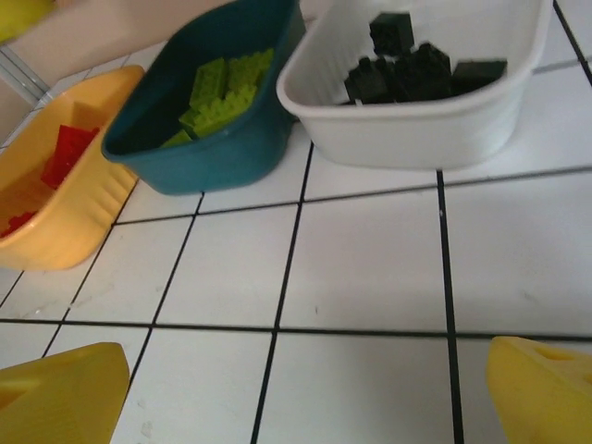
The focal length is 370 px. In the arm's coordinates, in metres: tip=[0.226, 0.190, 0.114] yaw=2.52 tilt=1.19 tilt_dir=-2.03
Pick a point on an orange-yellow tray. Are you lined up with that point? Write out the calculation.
Orange-yellow tray: at (65, 217)
Going straight down, the gripper lands at: (390, 436)
Gap right in the image: about -0.226 m
Gap up in the image: about 0.164 m
Image right, in the arm's axes = (cos(yaw), sin(yaw)) = (cos(2.52), sin(2.52)) = (-0.813, 0.582)
Image up, in the arm's axes = (-sin(yaw), cos(yaw)) = (-0.582, -0.813)
Move = gap right * image right + gap up * image up = -0.226 * (-0.813, 0.582) + 0.164 * (-0.582, -0.813) = (0.088, -0.265) m
Target = tip + move = (0.226, 0.190) + (0.088, -0.265) = (0.314, -0.075) m
Length of the move = sqrt(0.088^2 + (-0.265)^2) = 0.279 m
Lined up (within 0.02 m)? 0.279 >= 0.02, so no
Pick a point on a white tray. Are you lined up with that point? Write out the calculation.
White tray: at (416, 120)
Going straight down, the gripper lands at: (390, 436)
Gap right in the image: about 0.052 m
Gap up in the image: about 0.144 m
Image right, in the arm's axes = (cos(yaw), sin(yaw)) = (cos(2.52), sin(2.52)) = (-0.813, 0.582)
Image up, in the arm's axes = (-sin(yaw), cos(yaw)) = (-0.582, -0.813)
Move = gap right * image right + gap up * image up = 0.052 * (-0.813, 0.582) + 0.144 * (-0.582, -0.813) = (-0.126, -0.087) m
Target = tip + move = (0.226, 0.190) + (-0.126, -0.087) = (0.100, 0.103) m
Length of the move = sqrt((-0.126)^2 + (-0.087)^2) = 0.153 m
Lined up (within 0.02 m)? 0.153 >= 0.02, so no
